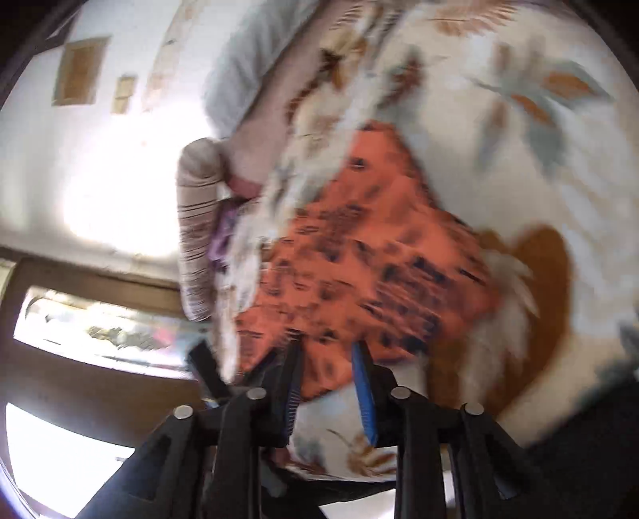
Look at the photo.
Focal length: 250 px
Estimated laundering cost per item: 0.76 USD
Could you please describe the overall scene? A black gripper is positioned over a piece of orange fabric with dark markings, which lies on a cream covering with a leaf pattern. Pillows and other soft items rest near a white wall, and bright windows appear on the left. The view is tilted and somewhat blurred.
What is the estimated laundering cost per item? 0.76 USD
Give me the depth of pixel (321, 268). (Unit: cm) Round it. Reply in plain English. It's 28 centimetres away.
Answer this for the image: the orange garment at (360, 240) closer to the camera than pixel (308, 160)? yes
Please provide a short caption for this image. Gripper above fabric on a bed
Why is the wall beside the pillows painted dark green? The wall is not dark green; it is white.
